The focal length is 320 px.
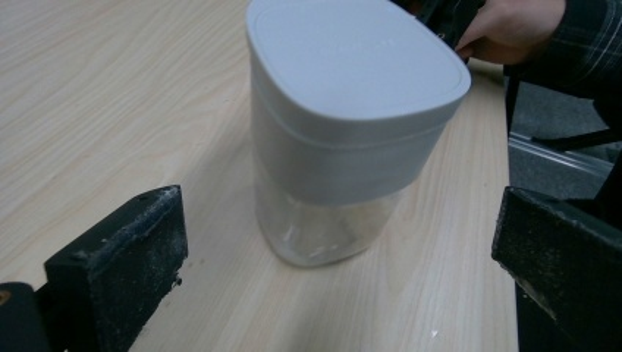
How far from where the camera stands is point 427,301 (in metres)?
0.18

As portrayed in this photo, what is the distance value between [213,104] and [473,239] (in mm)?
216

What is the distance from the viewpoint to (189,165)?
21.8 centimetres

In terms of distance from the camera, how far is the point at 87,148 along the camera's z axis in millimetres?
217

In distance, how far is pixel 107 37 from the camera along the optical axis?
30.0 cm

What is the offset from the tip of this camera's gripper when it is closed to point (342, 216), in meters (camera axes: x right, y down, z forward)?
(0.005, 0.011, 0.032)

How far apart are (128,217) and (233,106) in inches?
7.96

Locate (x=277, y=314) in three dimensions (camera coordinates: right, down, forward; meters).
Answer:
(-0.017, 0.072, 0.165)

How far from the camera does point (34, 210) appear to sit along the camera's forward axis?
185 millimetres

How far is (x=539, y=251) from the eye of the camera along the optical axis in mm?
73

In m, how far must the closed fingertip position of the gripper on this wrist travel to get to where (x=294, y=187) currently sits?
0.02

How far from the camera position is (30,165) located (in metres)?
0.20

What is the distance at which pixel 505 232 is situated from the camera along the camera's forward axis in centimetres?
8.2

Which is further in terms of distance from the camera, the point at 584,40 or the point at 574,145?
the point at 574,145

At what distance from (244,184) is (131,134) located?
93mm

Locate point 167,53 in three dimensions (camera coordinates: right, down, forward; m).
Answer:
(-0.133, -0.114, 0.294)

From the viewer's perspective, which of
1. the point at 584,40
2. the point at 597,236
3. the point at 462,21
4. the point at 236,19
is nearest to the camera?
the point at 597,236

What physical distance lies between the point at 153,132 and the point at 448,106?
0.21m

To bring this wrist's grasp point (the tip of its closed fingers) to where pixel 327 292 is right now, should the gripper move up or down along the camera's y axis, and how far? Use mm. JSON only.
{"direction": "down", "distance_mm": 56}

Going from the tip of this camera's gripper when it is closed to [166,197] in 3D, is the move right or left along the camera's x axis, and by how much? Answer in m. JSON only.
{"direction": "left", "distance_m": 0.047}

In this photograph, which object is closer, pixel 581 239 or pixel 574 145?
pixel 581 239

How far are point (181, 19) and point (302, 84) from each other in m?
0.30

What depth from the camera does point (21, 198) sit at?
7.43 inches

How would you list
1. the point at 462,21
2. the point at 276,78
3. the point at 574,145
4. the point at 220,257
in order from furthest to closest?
1. the point at 574,145
2. the point at 462,21
3. the point at 220,257
4. the point at 276,78

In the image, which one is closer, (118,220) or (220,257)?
(118,220)

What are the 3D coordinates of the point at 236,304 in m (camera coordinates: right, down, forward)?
(-0.039, 0.067, 0.165)

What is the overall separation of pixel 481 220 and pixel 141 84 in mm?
283
